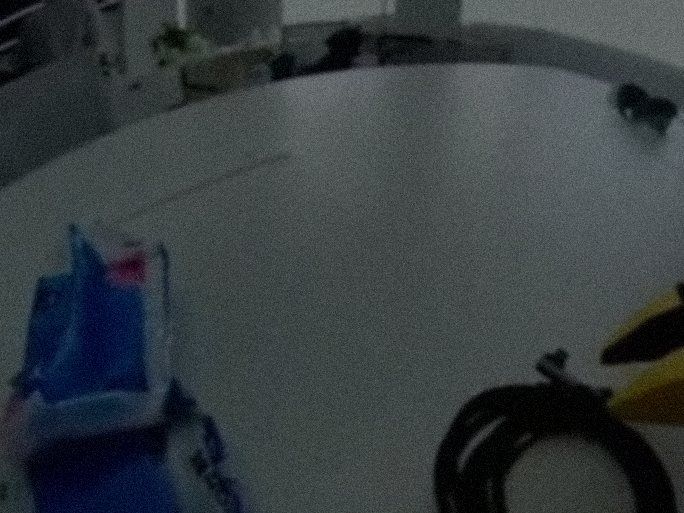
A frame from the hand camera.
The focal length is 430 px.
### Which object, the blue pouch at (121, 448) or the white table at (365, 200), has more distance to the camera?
The white table

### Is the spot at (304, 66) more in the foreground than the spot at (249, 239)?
No

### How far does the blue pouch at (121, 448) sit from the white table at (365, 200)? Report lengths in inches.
11.0 inches

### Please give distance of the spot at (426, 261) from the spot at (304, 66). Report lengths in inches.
103.9 inches

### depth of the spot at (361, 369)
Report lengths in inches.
8.3 inches

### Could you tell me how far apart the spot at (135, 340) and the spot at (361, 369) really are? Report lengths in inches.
4.8 inches

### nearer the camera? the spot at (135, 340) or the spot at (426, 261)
The spot at (135, 340)

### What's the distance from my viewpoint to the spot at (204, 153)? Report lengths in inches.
22.0 inches

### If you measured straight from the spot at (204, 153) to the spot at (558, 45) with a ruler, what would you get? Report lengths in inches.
88.4 inches

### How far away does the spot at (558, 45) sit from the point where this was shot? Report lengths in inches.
79.4 inches

